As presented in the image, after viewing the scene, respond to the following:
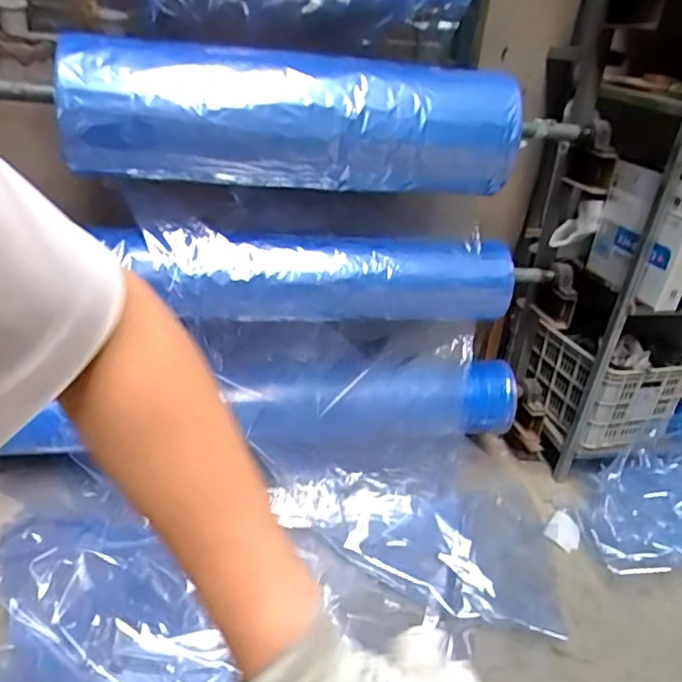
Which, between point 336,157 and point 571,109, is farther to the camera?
point 571,109

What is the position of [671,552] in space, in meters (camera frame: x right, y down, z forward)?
(0.876, 0.560, 1.614)

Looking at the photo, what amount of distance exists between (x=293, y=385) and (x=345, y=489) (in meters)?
0.344

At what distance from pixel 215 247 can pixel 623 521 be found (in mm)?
1362

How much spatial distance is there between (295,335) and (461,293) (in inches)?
18.53

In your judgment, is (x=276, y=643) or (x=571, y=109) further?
(x=571, y=109)

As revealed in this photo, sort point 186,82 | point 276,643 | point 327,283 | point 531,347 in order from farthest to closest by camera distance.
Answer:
point 531,347
point 327,283
point 186,82
point 276,643

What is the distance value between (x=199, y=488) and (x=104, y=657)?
1.205 meters

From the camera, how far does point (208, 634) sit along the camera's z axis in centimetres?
129.7

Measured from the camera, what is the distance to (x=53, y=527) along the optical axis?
1.514 meters

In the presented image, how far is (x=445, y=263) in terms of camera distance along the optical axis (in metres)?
1.658

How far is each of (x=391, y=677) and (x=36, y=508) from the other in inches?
63.35

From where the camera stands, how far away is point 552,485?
2013 mm

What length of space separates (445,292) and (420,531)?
674 mm

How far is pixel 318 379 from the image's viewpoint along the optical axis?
1718 mm

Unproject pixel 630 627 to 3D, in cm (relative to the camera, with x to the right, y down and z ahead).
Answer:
(82.1, 81.2, 172.9)

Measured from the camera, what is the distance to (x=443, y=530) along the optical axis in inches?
66.49

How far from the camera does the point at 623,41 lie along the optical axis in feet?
5.419

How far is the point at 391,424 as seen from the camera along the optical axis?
1783 millimetres

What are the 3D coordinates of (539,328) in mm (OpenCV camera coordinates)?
(706, -45, 2166)

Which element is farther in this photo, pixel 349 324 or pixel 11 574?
pixel 349 324

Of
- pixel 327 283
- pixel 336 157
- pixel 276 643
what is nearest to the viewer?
pixel 276 643

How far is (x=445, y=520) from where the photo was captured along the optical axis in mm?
1736
